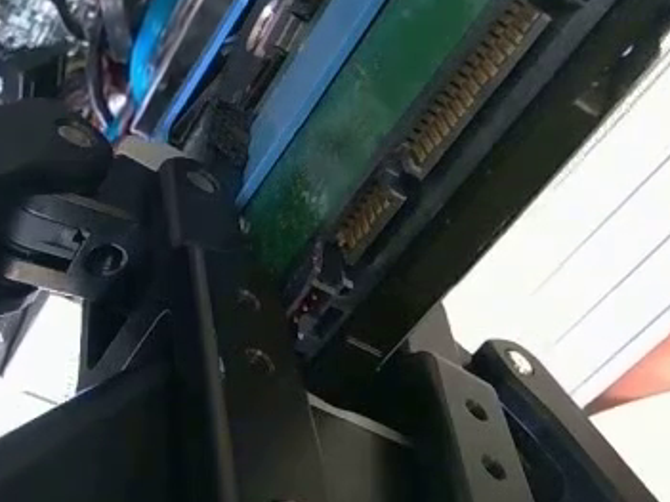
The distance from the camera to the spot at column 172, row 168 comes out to 112 millimetres.
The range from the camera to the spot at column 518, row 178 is 93 millimetres.
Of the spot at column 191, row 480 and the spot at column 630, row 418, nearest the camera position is the spot at column 191, row 480.
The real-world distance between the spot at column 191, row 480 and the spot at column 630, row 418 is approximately 599 millimetres.
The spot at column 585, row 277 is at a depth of 469 millimetres.
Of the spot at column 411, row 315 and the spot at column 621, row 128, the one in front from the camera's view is the spot at column 411, row 315.
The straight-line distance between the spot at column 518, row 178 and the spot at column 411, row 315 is 24 millimetres.
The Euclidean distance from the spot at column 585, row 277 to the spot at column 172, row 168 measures 397 millimetres.
